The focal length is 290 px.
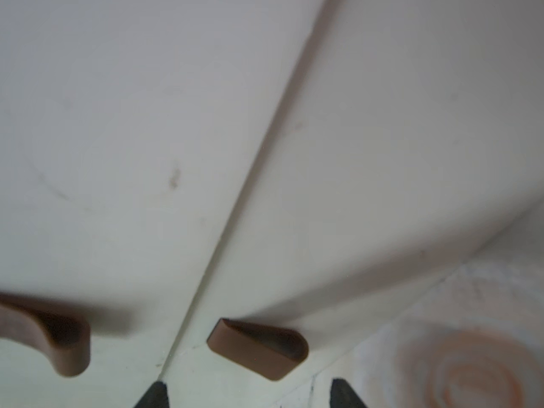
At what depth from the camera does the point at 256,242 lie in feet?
0.242

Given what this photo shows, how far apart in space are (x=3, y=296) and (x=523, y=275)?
0.459ft

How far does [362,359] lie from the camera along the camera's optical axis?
114 millimetres

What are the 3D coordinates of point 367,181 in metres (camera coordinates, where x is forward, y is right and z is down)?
(0.063, 0.020, -0.004)

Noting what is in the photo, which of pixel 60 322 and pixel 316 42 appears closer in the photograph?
pixel 316 42

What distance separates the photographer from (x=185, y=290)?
0.274ft

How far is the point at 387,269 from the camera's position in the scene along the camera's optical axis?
89 millimetres

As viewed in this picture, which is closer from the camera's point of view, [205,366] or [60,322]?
[60,322]

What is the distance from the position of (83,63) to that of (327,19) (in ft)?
0.121

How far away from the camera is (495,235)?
8.2cm

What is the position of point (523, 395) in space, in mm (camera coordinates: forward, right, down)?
(69, 59, 42)

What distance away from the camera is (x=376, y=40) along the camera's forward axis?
0.047m

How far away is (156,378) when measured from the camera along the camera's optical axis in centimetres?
12.1

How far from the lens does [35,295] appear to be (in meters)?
0.076

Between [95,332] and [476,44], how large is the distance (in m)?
0.122

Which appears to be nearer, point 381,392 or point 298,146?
point 298,146

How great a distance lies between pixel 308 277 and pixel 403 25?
0.203ft

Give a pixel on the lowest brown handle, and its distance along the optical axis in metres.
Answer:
[258, 353], 0.103 metres
